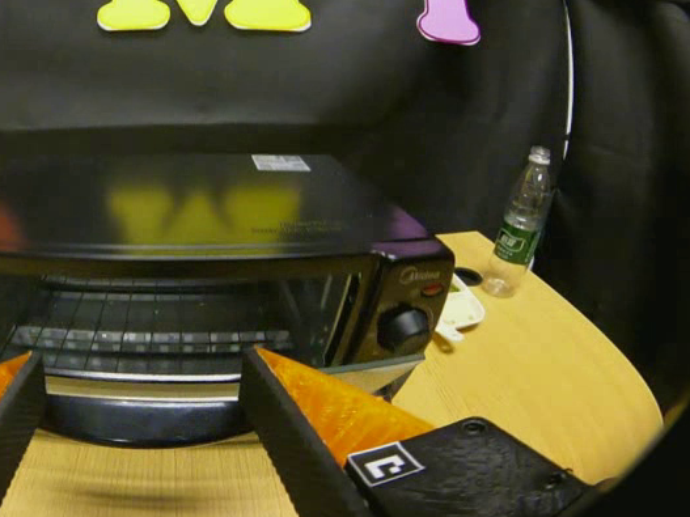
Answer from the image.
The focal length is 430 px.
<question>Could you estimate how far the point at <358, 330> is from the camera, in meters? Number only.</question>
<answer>0.244</answer>
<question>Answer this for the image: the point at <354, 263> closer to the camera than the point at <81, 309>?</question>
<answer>yes</answer>
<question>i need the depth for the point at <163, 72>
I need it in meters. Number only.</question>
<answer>0.475</answer>
